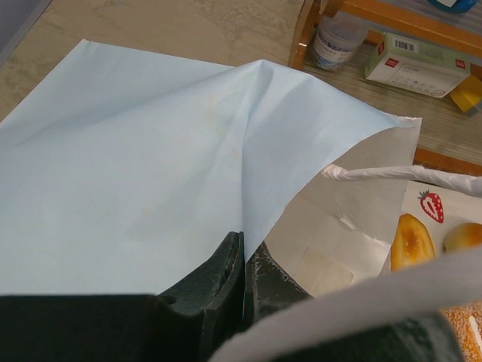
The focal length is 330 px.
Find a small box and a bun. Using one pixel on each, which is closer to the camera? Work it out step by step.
Small box: pixel (410, 64), depth: about 39.2 cm
Bun: pixel (412, 246), depth: about 33.1 cm
Comparison: 33.1 < 39.2
Closer to the camera: bun
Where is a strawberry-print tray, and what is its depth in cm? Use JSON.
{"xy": [443, 207], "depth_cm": 40.4}
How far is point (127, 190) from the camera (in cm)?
24.2
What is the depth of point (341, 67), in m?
0.448
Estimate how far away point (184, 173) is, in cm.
23.5
